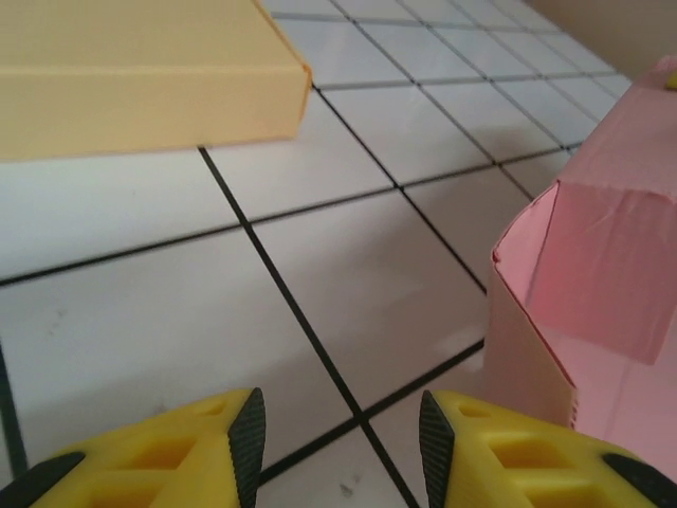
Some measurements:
Query: What depth does the camera see the white tiled table @ (349, 265) at?
A: 0.201 m
B: 0.130 m
Result: A: 0.201 m
Query: What depth does the camera see point (62, 61) at?
A: 0.164 m
B: 0.246 m
C: 0.110 m
Result: A: 0.164 m
Query: What depth does the camera see point (270, 239) at?
A: 0.107 m
B: 0.195 m
C: 0.058 m
Result: B: 0.195 m
Query: What depth does the camera see point (281, 394) at?
A: 0.153 m
B: 0.302 m
Result: A: 0.153 m
Query: What depth does the camera see point (243, 452) at?
A: 0.079 m
B: 0.280 m
C: 0.149 m
Result: A: 0.079 m
Query: What depth does the camera see point (641, 231) at?
A: 0.210 m
B: 0.125 m
Result: B: 0.125 m
Query: Point (536, 191) — depth?
A: 0.299 m
B: 0.194 m
Result: A: 0.299 m
